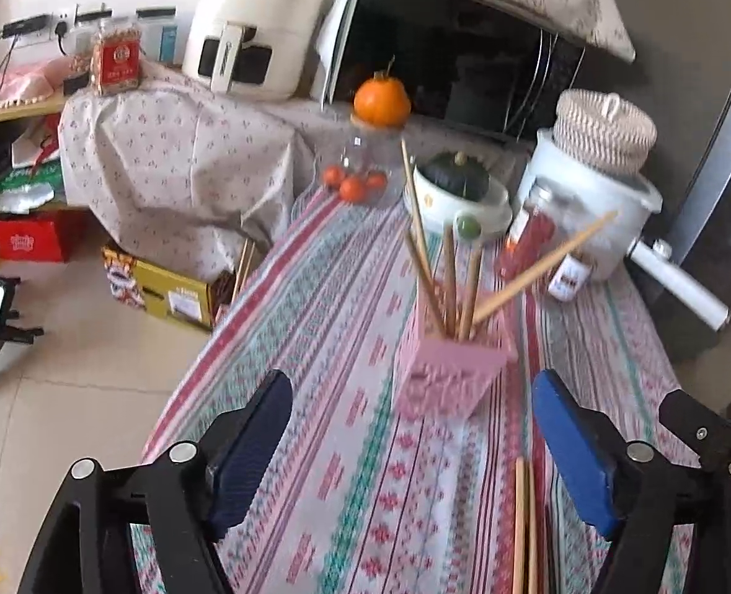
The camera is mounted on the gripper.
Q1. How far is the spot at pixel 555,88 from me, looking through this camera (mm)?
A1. 584 mm

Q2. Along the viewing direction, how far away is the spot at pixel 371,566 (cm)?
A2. 21.3 cm

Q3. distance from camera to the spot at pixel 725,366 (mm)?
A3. 998 mm

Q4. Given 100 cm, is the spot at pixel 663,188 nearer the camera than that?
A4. Yes

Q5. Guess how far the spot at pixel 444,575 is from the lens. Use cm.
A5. 21.2 cm

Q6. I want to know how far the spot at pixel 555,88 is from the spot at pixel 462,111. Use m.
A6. 0.198 m

